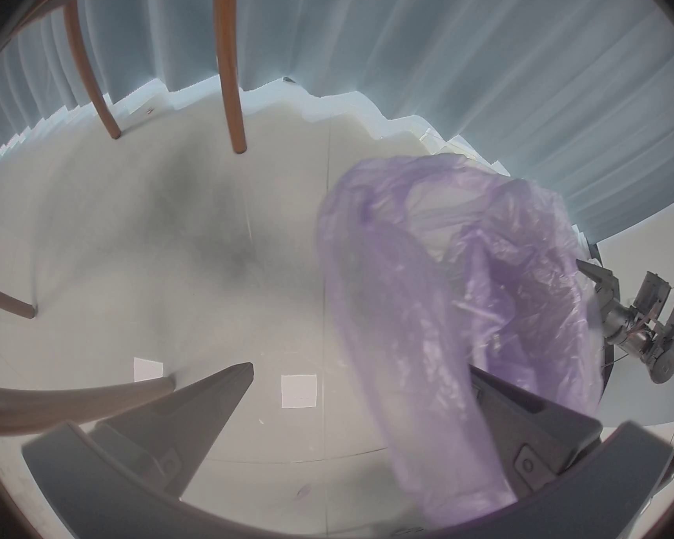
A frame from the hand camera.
From the camera's viewpoint, the farther of point 502,142 and point 266,227 is point 502,142.
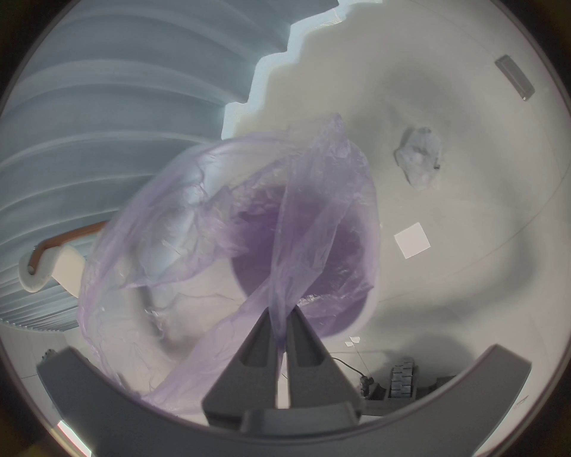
From the camera's viewpoint, the farther of point 169,109 and point 410,178 is point 169,109.
